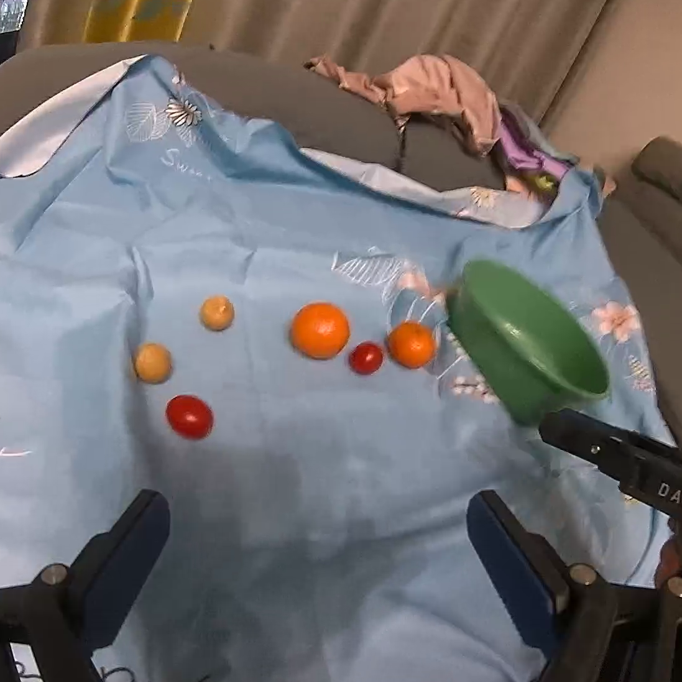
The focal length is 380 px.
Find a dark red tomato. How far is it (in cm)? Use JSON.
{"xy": [188, 415], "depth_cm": 21.2}
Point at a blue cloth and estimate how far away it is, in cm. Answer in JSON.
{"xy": [319, 628], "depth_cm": 16.4}
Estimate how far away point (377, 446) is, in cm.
26.8
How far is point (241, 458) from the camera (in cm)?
22.6
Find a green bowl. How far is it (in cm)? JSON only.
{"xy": [485, 317], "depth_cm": 30.4}
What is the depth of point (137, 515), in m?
0.087
